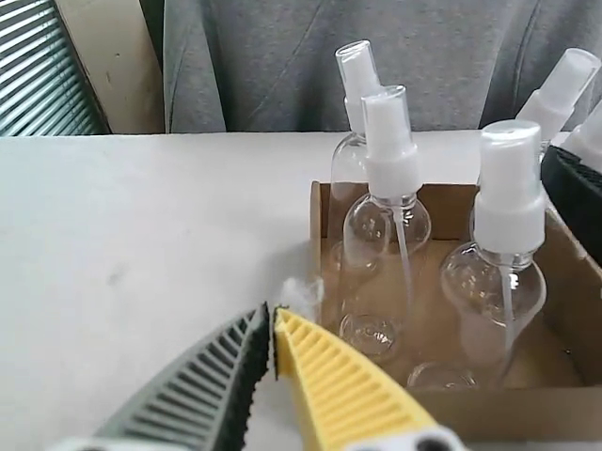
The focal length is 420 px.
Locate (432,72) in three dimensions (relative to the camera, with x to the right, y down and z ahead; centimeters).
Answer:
(15.6, -18.7, 51.8)

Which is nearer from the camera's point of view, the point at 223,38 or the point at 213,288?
the point at 213,288

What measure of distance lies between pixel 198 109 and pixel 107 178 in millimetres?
175

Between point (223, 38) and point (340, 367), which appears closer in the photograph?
point (340, 367)

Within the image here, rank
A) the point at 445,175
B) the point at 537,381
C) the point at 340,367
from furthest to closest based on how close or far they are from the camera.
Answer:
the point at 445,175
the point at 537,381
the point at 340,367

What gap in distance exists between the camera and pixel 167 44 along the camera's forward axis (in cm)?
55.5

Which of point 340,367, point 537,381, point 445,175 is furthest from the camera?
point 445,175

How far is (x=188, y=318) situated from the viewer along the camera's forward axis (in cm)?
31.9

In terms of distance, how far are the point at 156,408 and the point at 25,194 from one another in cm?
46.1

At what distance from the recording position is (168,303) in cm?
33.1

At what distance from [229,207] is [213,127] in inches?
8.81

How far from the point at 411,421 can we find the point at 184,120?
1.923 ft

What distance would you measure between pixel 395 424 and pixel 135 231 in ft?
1.18

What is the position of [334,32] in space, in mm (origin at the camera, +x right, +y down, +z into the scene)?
(36, -227, 499)

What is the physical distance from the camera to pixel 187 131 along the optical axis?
61.3 cm

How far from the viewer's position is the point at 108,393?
10.83 inches

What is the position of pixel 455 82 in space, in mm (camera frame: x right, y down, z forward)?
(187, -178, 525)

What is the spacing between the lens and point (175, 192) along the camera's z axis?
444mm

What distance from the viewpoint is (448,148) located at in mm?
503

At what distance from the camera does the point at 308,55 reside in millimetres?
527

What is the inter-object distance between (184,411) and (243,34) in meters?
0.52

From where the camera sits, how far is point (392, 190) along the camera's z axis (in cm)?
19.2

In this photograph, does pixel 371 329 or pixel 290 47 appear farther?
pixel 290 47
